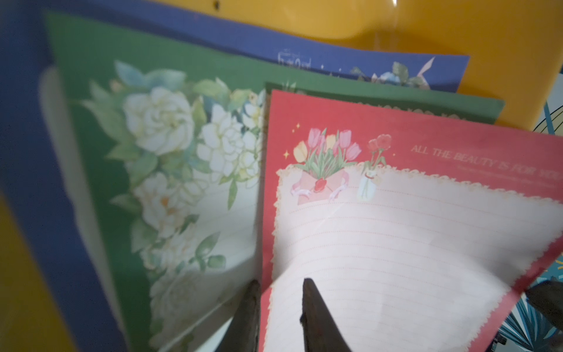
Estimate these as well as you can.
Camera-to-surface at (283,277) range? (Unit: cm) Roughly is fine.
Approx. 10 cm.

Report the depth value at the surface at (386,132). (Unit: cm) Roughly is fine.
Approx. 9 cm.

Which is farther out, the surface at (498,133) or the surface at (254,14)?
The surface at (498,133).

